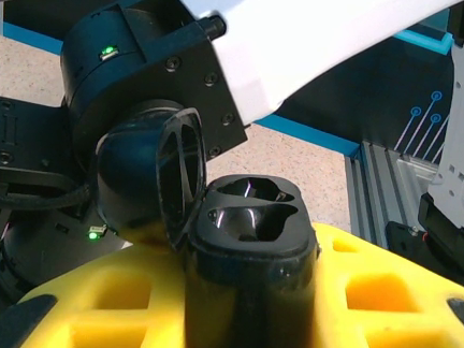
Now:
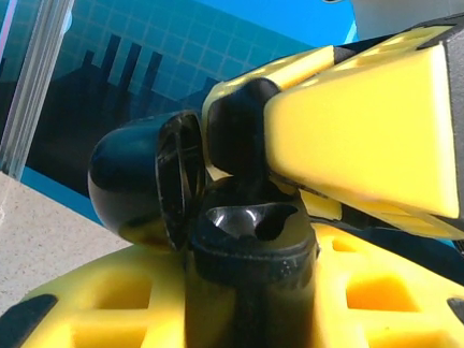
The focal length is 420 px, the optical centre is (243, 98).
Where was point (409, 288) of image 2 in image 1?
on the gripper
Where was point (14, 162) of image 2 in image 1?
out of view
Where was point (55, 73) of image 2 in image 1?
out of view
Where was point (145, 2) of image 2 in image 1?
out of view
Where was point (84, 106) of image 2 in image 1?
out of view
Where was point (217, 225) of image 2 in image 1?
on the gripper
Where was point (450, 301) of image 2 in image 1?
on the gripper
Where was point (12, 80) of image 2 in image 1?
out of view
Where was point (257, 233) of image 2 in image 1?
on the gripper
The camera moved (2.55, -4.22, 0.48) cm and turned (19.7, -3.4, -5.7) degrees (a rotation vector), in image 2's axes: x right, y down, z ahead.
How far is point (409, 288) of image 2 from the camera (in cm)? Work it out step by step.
Match in image 1: it moves with the camera, so can't triangulate
Estimated depth ≈ 6.3 cm
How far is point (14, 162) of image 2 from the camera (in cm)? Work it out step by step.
Match in image 1: out of view, so can't triangulate
Estimated depth ≈ 79.5 cm
